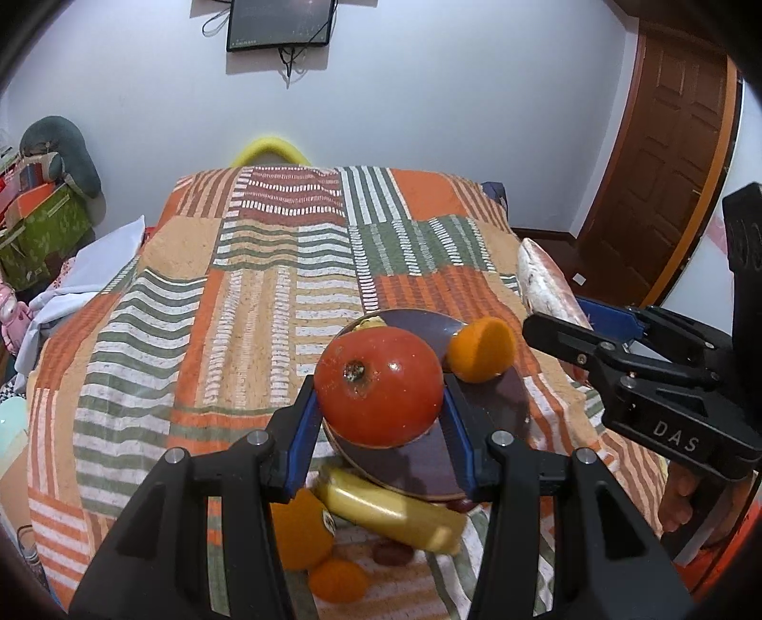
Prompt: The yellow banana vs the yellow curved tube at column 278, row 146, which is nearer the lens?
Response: the yellow banana

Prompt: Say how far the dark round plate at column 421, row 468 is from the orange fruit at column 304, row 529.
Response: 105 mm

